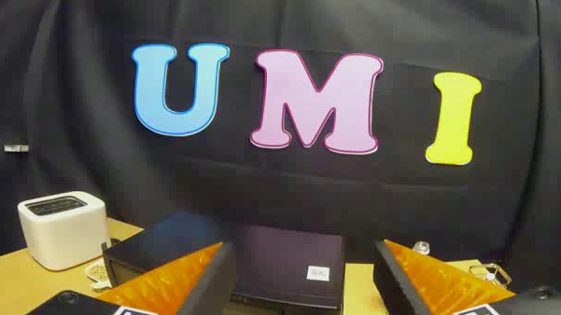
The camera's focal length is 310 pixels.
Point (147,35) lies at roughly 834 mm from the camera.
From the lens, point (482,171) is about 787 mm away.
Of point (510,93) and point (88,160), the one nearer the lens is point (510,93).
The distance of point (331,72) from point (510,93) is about 583 mm.
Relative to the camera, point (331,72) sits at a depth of 795 mm.
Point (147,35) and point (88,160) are 520 mm apart.
